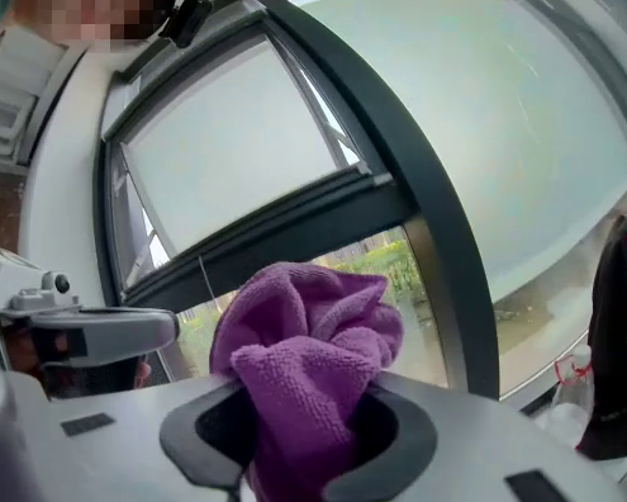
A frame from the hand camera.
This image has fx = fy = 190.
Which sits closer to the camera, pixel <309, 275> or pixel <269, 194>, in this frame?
pixel <309, 275>
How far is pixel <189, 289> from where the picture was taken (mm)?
399
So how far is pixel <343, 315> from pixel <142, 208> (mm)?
963
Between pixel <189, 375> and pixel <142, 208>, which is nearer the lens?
pixel <189, 375>
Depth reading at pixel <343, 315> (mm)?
75
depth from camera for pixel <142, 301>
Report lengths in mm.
433
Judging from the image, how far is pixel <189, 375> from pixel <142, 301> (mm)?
332
